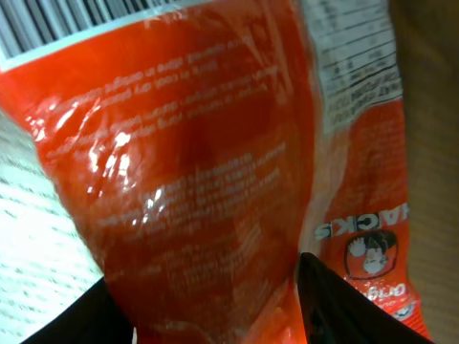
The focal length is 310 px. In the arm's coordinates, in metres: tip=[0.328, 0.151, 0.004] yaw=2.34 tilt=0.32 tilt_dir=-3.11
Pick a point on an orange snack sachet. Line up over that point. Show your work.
Orange snack sachet: pixel (207, 109)
Where the gripper would land: (208, 284)
Gap right in the image ≈ -0.004 m
Gap up in the image ≈ 0.052 m
Image right, in the arm's axes = (cos(yaw), sin(yaw)) = (cos(2.34), sin(2.34)) = (-0.696, 0.718)
Image up, in the arm's axes = (-sin(yaw), cos(yaw)) = (-0.718, -0.696)
Move = gap right * image right + gap up * image up = -0.004 * (-0.696, 0.718) + 0.052 * (-0.718, -0.696) = (-0.035, -0.039) m
New position = tip + move = (0.328, 0.151) + (-0.035, -0.039) = (0.293, 0.112) m
Length of the move = sqrt((-0.035)^2 + (-0.039)^2) = 0.052 m
Lined up to begin with (within 0.02 m)? 0.052 >= 0.02, so no
